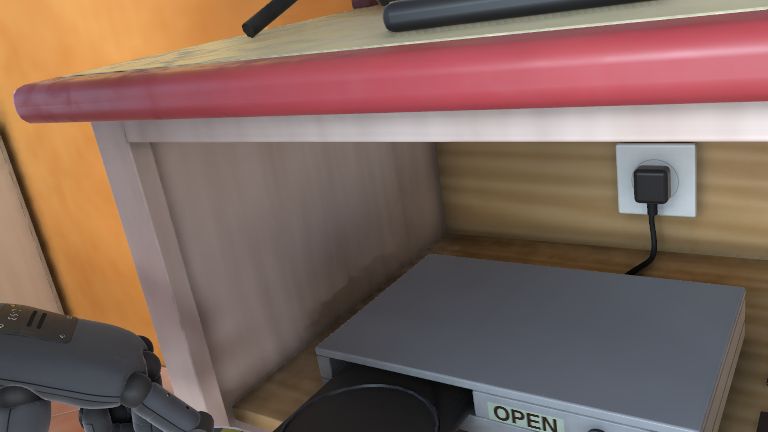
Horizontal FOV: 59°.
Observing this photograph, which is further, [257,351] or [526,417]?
[257,351]

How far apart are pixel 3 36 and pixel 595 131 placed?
1481 mm

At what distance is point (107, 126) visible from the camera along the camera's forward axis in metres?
0.510

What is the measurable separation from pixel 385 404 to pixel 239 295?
17.7 cm

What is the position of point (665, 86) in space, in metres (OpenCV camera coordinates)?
(0.101, -0.047, 0.244)

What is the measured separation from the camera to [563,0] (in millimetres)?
338

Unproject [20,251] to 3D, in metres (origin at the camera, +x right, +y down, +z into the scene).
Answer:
(-0.866, 0.085, 1.617)

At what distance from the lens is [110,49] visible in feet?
4.111

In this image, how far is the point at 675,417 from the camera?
0.448m

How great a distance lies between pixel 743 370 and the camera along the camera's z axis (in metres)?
0.562

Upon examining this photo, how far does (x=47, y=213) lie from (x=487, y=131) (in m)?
1.527

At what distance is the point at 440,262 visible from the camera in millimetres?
740

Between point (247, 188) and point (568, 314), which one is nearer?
point (568, 314)

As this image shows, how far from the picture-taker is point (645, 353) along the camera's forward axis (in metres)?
0.521

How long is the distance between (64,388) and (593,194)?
24.90 inches

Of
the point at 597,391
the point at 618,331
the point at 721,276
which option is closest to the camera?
the point at 597,391

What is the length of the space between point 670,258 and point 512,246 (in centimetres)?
19.0

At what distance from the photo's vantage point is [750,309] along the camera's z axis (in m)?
0.647

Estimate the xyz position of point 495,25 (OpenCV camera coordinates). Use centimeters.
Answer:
(5.5, -9.5, 33.7)

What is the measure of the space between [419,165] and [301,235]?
24.2cm

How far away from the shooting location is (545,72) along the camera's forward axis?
0.266 metres

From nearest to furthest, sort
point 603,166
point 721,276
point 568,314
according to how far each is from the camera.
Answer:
point 568,314 → point 721,276 → point 603,166

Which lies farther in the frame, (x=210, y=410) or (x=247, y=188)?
(x=247, y=188)
